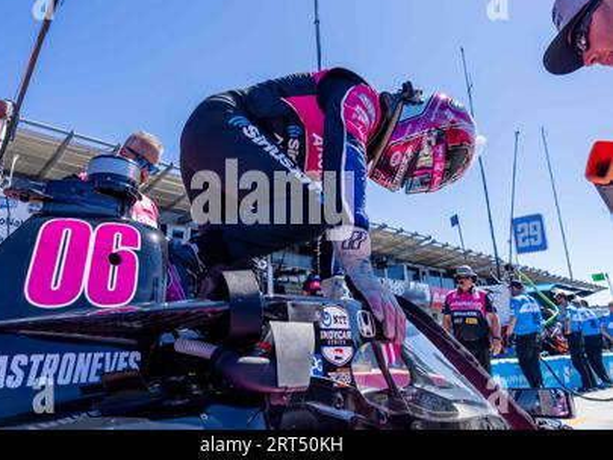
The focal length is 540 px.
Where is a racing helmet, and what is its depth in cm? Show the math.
Position in the image: (423, 142)
Edges: (383, 186), (457, 102)
Apparent size = sqrt((457 - 383)**2 + (186 - 102)**2) = 112 px
True size ~ 32.0 cm
Depth = focal length * true size / apparent size = 540 * 32.0 / 112 = 154.3 cm
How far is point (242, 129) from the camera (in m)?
1.26
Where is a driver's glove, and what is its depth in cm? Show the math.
Position in the image: (368, 282)
Edges: (342, 230), (403, 342)
Apparent size = sqrt((403 - 342)**2 + (342 - 230)**2) = 128 px
True size ~ 23.4 cm
Depth = focal length * true size / apparent size = 540 * 23.4 / 128 = 98.7 cm
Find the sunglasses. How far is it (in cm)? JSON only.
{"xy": [586, 24], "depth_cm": 118.8}
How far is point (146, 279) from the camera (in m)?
0.89
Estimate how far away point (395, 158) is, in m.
1.55
